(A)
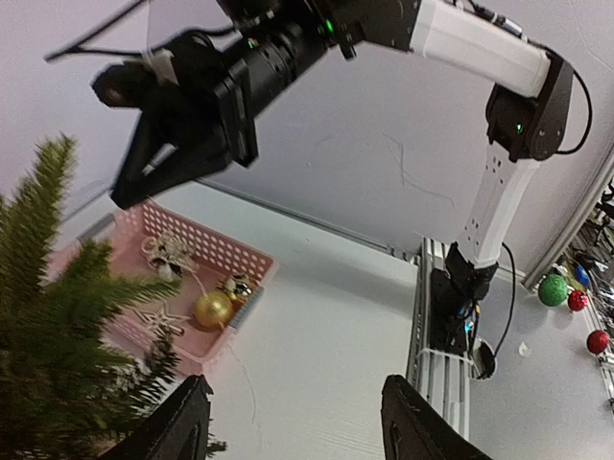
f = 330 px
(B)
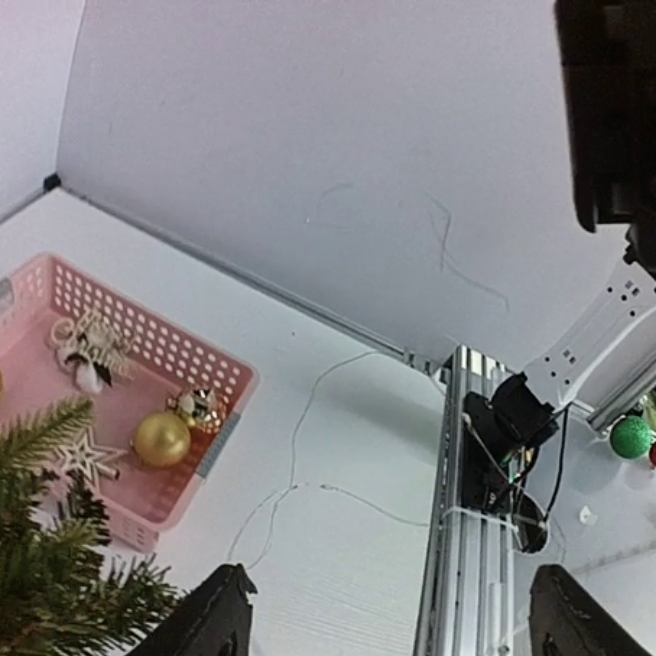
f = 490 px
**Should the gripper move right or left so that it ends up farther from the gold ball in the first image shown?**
right

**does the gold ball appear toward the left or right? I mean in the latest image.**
left

